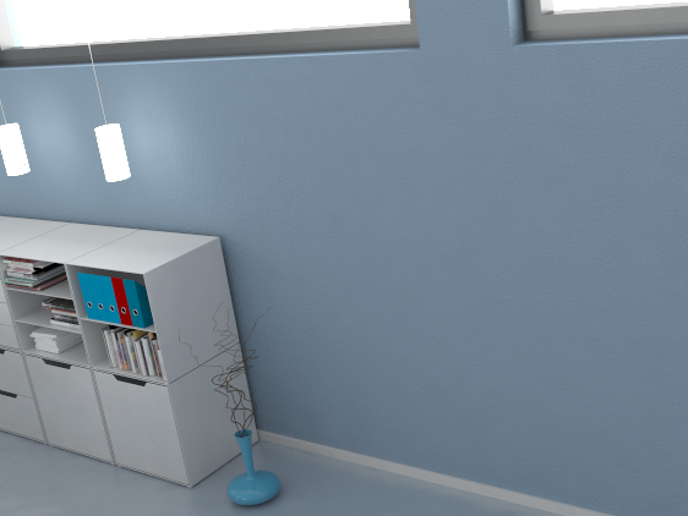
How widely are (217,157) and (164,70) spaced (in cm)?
49

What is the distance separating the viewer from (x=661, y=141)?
3876 millimetres

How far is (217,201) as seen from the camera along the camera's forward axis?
209 inches

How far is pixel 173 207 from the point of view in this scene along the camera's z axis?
552cm

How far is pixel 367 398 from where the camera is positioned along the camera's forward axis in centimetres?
515

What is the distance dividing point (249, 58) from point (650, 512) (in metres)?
2.60

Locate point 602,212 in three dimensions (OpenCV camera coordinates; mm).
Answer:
(959, -168, 4101)

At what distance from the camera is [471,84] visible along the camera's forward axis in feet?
13.9

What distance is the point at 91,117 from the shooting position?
567 centimetres

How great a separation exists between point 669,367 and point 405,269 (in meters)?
1.19

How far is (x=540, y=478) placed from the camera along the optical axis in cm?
470

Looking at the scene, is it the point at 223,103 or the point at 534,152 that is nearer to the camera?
the point at 534,152

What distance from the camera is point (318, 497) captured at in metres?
5.08

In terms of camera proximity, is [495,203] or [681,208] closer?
[681,208]

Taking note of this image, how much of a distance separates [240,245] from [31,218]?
1.65 metres

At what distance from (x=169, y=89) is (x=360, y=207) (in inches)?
46.4

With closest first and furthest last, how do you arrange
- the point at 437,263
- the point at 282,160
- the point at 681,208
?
1. the point at 681,208
2. the point at 437,263
3. the point at 282,160

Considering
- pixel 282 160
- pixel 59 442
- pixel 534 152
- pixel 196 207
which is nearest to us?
pixel 534 152

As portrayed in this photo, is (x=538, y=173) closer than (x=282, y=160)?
Yes

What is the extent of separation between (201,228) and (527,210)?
184 centimetres

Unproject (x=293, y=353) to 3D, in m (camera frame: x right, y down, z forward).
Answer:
(-0.25, 0.48, 5.36)

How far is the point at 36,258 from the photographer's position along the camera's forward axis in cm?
544

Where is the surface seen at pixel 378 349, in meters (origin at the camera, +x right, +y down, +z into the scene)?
(0.16, 0.42, 5.01)
